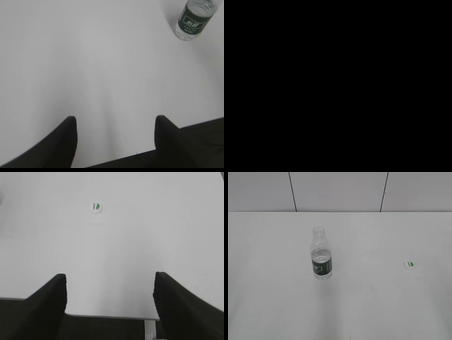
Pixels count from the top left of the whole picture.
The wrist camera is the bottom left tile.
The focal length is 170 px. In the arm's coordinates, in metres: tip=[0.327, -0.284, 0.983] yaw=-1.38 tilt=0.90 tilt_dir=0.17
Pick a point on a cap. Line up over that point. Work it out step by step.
Cap: pixel (96, 207)
Where the gripper would land: (105, 317)
Error right in the image ≈ -0.024 m
Error up in the image ≈ 0.255 m
Image right, in the arm's axes = (cos(yaw), sin(yaw)) = (cos(-1.38), sin(-1.38)) = (0.190, -0.982)
Image up, in the arm's axes = (-sin(yaw), cos(yaw)) = (0.982, 0.190)
Move = error right × image right + error up × image up = -0.024 × (0.190, -0.982) + 0.255 × (0.982, 0.190) = (0.246, 0.072) m
Goal = tip + move = (0.327, -0.284) + (0.246, 0.072) = (0.573, -0.212) m
Length of the move = √(0.246² + 0.072²) = 0.256 m
Lined up before moving (within 0.02 m)? 0.256 ≥ 0.02, so no
